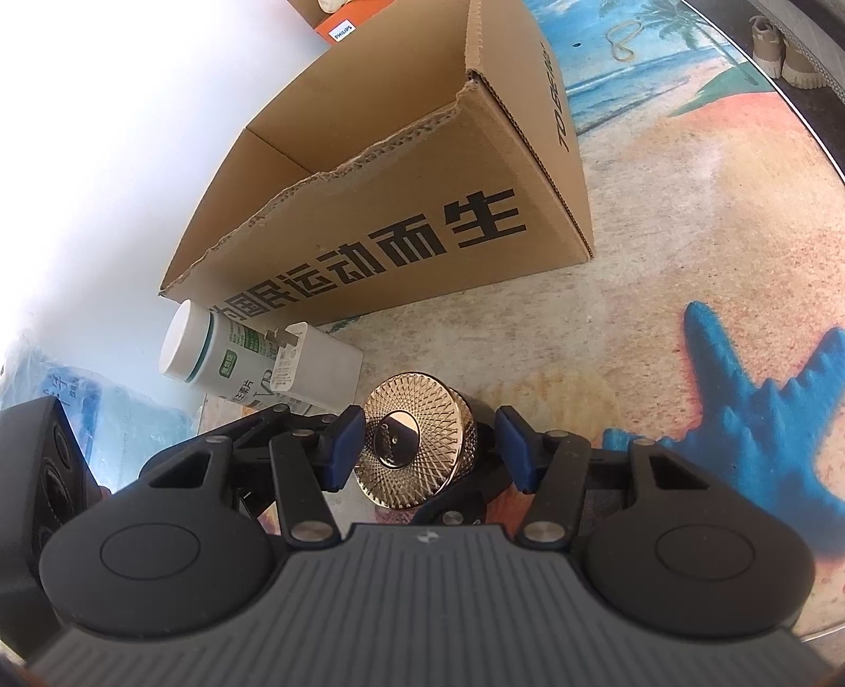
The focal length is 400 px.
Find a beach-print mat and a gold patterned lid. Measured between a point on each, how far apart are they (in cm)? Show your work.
Beach-print mat: pixel (686, 238), depth ≈ 15.2 cm
Gold patterned lid: pixel (416, 444), depth ≈ 13.4 cm
Offset across the image ≈ 14.8 cm
Depth offset = 15.2 − 13.4 = 1.8 cm
Distance = √(offset across the image² + depth offset²) = √(14.8² + 1.8²) = 14.9 cm
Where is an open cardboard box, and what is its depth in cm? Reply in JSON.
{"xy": [396, 211], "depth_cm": 15.8}
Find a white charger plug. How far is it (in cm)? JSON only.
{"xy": [316, 364], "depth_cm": 22.5}
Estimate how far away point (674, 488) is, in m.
0.069
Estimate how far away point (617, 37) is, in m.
0.228
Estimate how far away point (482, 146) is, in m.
0.120
